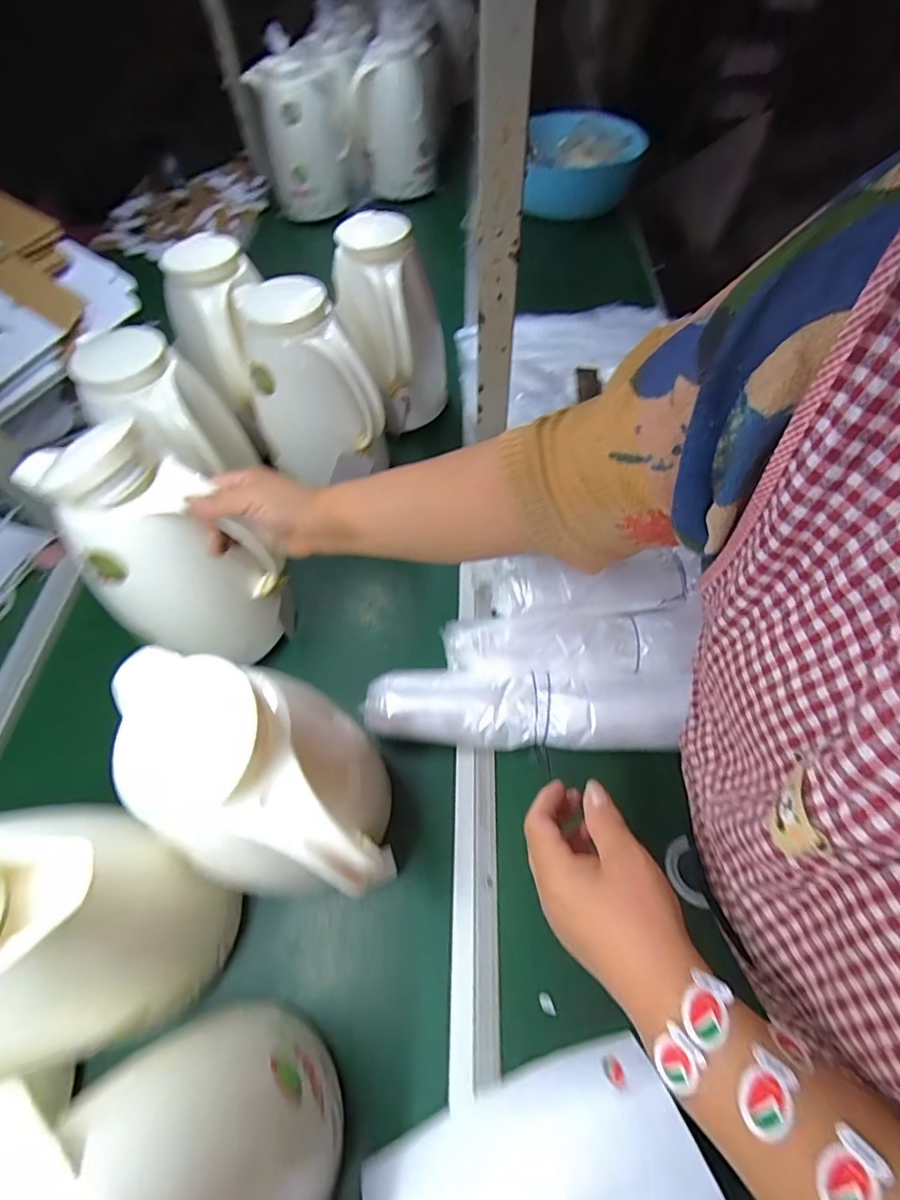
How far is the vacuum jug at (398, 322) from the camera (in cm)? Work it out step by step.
Endpoints: (355, 213), (422, 428)
True size: about 31.9 cm
Apparent size = sqrt((422 - 355)^2 + (428 - 213)^2) = 225 px
Focal length: about 500 px
Depth = focal length * true size / apparent size = 500 * 31.9 / 225 = 70.9 cm
